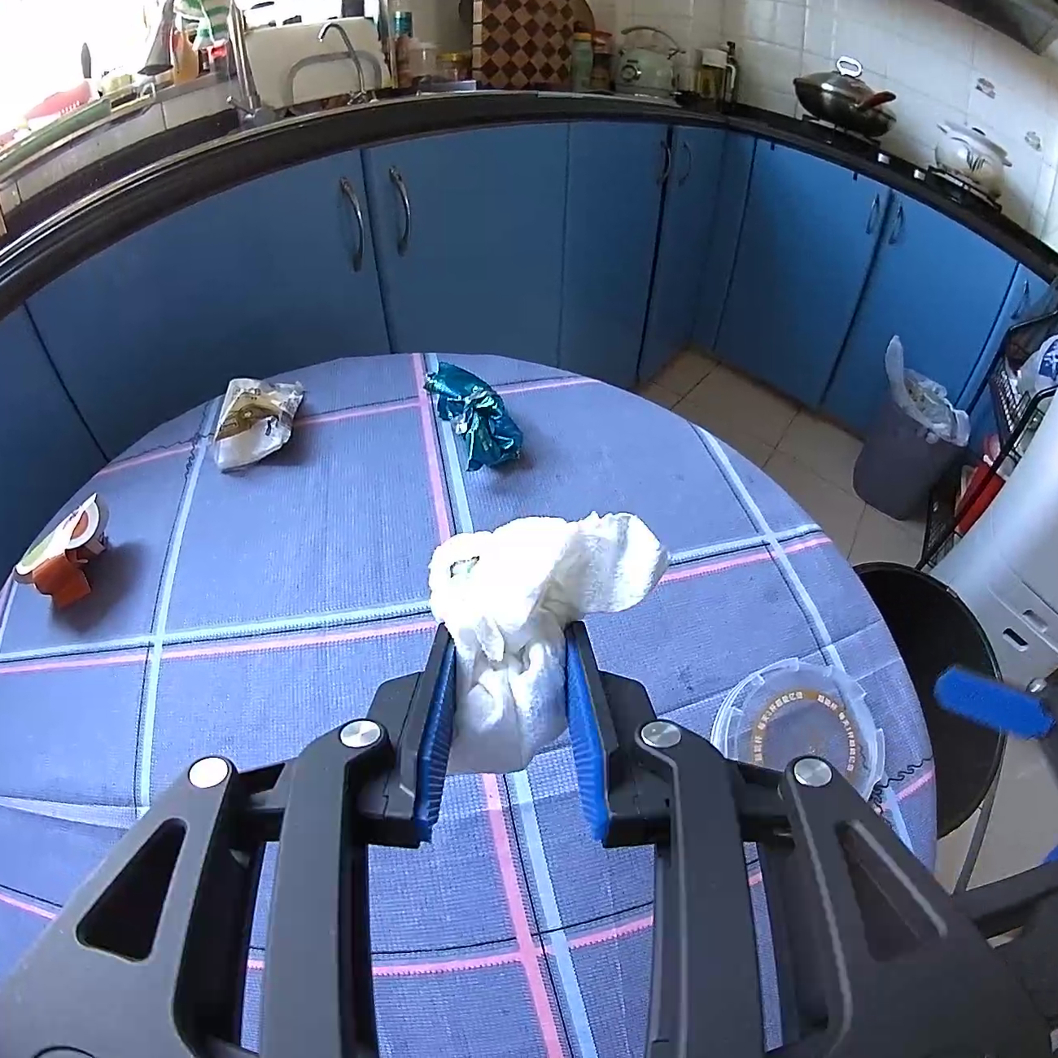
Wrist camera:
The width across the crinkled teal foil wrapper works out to 3 cm.
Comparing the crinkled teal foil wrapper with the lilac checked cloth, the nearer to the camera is the lilac checked cloth.
